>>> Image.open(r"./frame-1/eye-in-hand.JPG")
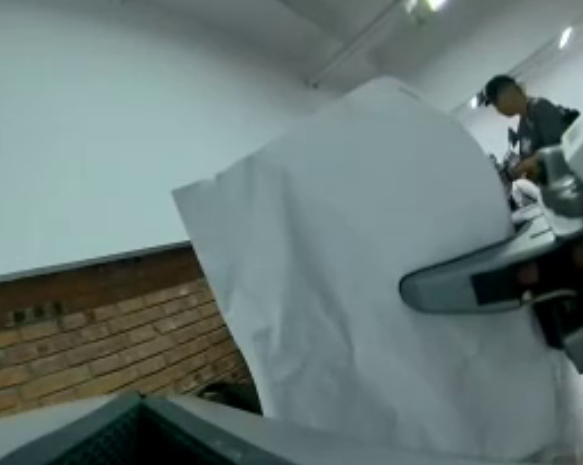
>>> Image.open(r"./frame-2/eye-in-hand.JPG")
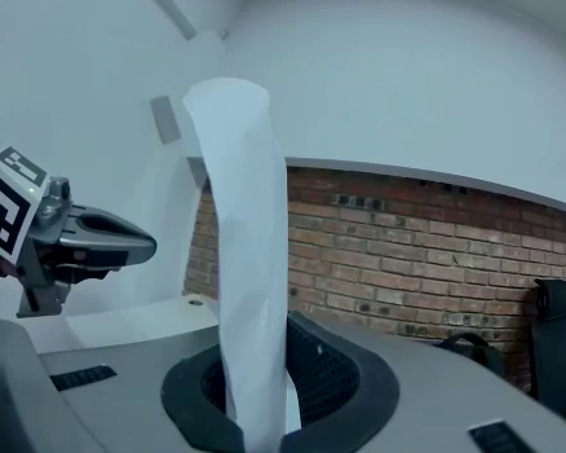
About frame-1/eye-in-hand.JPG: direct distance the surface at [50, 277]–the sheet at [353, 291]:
1038 mm
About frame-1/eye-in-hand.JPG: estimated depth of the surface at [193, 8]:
2139 mm
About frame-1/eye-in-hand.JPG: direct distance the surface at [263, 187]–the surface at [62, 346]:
977 mm
